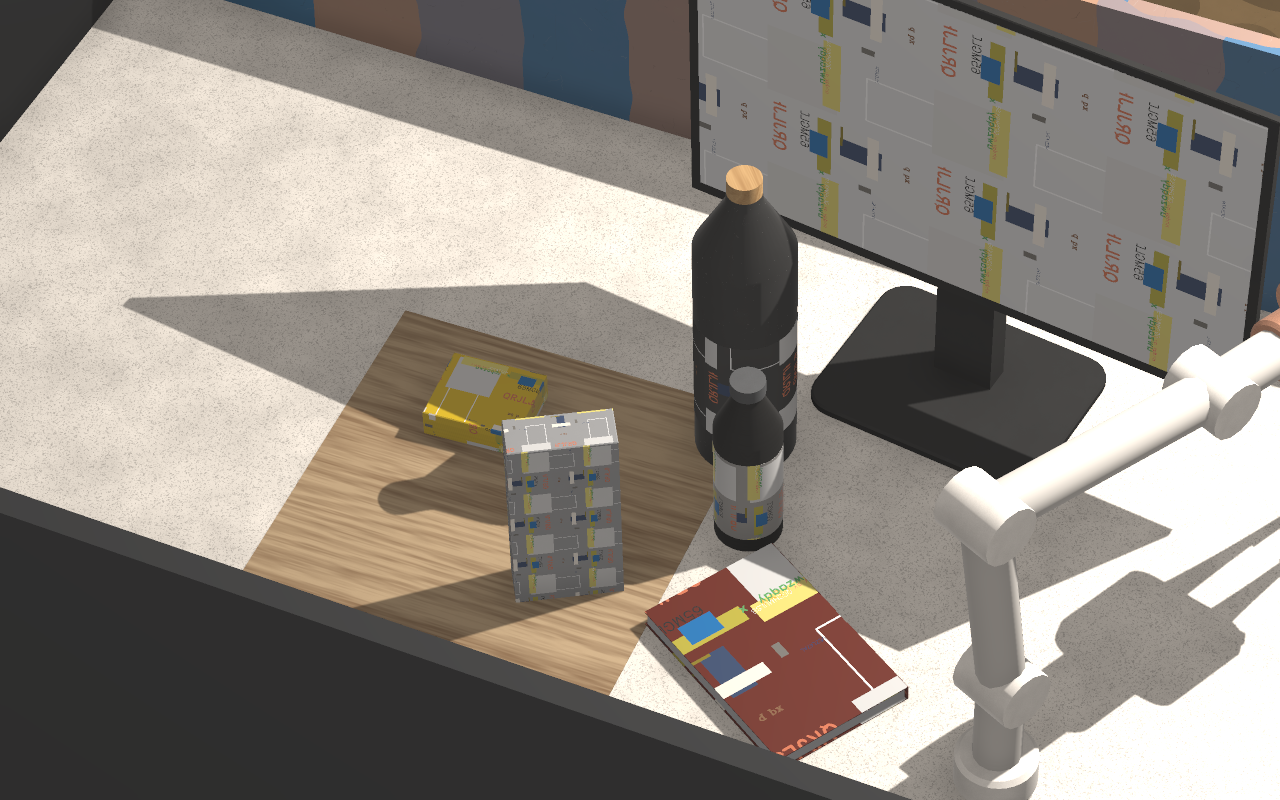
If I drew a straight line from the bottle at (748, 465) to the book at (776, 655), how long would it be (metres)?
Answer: 0.16
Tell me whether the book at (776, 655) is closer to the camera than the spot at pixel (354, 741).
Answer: no
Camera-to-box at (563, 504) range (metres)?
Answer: 3.46
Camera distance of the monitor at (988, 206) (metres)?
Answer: 3.52
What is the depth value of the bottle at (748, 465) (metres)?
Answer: 3.50
